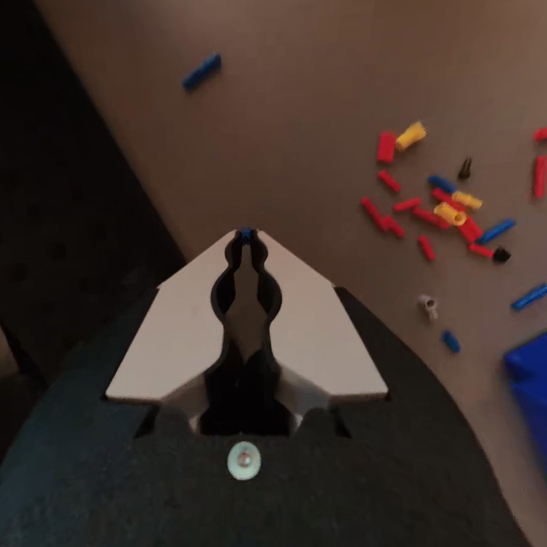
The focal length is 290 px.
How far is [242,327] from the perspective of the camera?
179mm

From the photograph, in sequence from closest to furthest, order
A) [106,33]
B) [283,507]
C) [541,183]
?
[283,507] < [106,33] < [541,183]

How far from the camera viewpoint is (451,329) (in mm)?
197

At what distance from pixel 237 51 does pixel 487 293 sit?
209mm

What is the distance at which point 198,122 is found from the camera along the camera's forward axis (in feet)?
0.502

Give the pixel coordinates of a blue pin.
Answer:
[245,235]

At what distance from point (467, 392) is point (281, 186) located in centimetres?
18.5

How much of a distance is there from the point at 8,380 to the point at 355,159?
28.0 cm

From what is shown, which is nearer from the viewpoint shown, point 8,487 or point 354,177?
point 8,487

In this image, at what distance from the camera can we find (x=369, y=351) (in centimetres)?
7.7

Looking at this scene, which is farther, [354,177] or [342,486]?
[354,177]

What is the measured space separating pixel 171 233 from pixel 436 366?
19.0 cm

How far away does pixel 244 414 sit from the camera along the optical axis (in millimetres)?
185

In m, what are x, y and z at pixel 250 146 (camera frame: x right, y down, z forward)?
(-0.014, -0.073, 0.159)

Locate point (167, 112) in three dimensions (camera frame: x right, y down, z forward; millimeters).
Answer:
(-59, -90, 150)

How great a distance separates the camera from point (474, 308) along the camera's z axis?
19.6 centimetres

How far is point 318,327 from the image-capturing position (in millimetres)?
83

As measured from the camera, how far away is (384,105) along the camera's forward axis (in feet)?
0.542
